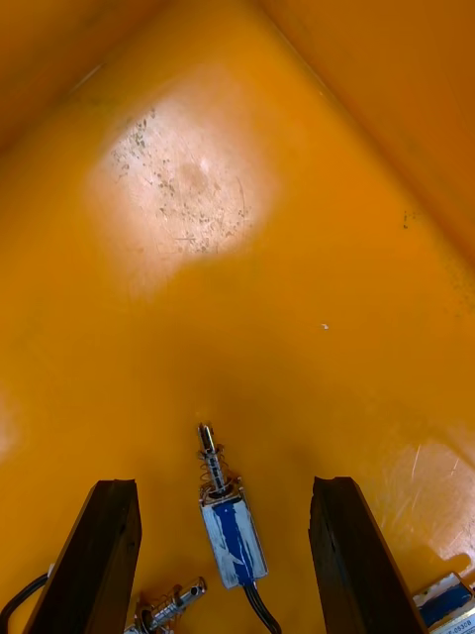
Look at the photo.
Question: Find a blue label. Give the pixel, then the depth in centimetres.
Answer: 232,525, 12.5 centimeters

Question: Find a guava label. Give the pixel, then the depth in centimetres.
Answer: I can't find the guava label in this picture.

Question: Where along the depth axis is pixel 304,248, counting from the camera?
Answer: 13.6 centimeters

